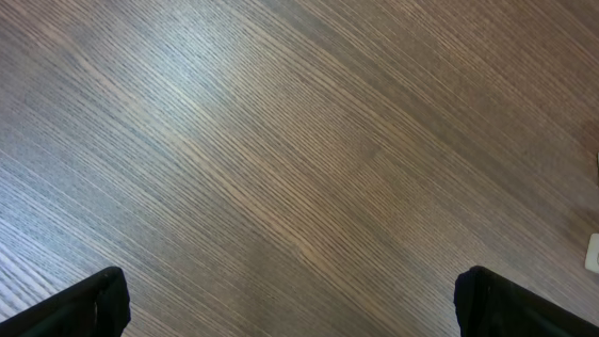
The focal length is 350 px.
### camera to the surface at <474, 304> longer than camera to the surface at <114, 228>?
no

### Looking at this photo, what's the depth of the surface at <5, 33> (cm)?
22.5 centimeters or so.

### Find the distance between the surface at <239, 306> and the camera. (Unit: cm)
That's 24.9 centimeters.

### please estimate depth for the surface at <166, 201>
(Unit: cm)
24.0 centimeters.

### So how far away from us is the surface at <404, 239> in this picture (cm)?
The depth is 25.8 centimeters.

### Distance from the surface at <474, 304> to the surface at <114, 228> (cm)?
approx 22.7 centimeters

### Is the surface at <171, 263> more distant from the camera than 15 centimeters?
yes

